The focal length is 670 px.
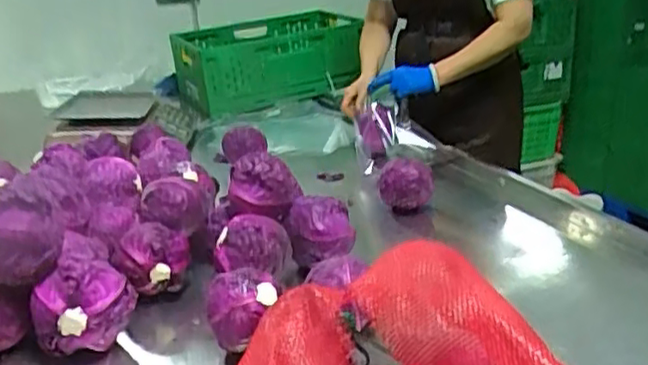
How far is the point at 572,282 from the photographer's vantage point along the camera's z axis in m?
1.17

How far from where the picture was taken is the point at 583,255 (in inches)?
47.75

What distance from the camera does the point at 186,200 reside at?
3.542ft

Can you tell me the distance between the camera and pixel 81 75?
7.547 feet

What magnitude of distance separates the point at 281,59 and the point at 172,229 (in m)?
1.01

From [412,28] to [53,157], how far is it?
1.60 meters

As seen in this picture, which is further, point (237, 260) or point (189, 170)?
point (189, 170)

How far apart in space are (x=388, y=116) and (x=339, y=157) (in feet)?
0.59

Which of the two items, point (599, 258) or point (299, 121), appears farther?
point (299, 121)

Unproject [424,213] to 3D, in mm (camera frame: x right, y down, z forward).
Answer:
(226, 69, 1506)

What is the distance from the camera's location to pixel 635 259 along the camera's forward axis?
1145 mm

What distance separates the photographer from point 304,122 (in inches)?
87.88

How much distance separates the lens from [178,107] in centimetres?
216.0

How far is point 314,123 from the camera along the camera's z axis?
2.18 m

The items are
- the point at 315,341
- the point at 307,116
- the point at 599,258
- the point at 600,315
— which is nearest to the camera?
the point at 315,341

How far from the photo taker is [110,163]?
1310 mm

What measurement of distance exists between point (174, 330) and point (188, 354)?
8.3 cm

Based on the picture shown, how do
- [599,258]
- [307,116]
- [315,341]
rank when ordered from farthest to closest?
[307,116] → [599,258] → [315,341]

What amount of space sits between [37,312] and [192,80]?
4.076 feet

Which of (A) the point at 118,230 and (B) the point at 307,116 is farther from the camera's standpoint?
(B) the point at 307,116

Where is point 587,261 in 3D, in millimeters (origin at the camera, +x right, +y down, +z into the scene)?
(471, 141, 1195)

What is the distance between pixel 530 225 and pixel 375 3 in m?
1.72

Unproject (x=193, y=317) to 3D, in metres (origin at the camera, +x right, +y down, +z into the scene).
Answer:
(-0.202, 0.208, 1.034)
